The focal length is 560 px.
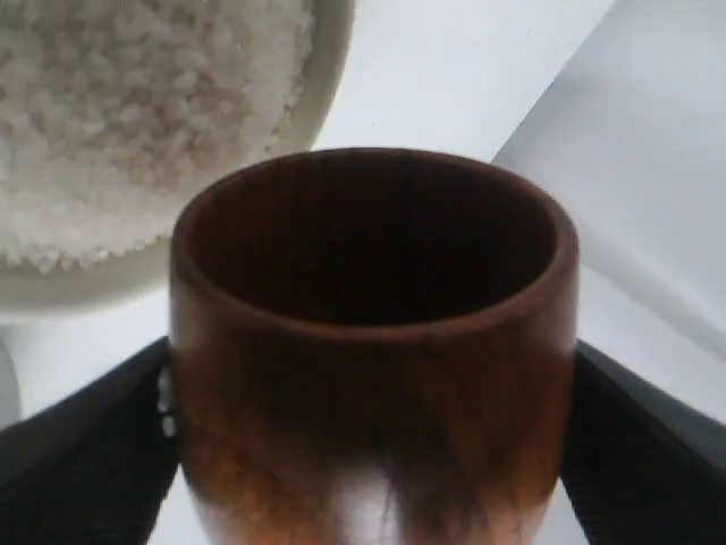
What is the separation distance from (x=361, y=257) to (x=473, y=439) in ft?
0.205

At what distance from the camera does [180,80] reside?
0.467 feet

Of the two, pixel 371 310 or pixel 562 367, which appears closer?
pixel 562 367

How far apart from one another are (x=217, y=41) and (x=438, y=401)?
0.360ft

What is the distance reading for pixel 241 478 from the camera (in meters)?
0.081

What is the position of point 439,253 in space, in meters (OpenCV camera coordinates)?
(0.018, 0.001, 0.129)

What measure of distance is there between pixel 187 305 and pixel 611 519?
0.250 feet

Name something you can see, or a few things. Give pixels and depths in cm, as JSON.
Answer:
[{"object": "wooden cup", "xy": [374, 340], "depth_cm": 6.8}]

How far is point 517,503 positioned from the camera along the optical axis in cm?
8.5

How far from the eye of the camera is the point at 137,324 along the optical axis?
0.755 feet

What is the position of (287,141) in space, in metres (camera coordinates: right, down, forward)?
(-0.023, -0.033, 0.171)

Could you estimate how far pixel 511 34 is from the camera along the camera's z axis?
33.5cm

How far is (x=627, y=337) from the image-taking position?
1.282ft

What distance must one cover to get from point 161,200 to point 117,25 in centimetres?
5.2

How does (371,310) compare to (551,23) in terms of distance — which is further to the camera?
(551,23)

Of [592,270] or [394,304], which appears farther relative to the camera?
[592,270]

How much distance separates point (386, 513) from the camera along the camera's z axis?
7.6 cm

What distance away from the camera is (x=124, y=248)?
157 millimetres
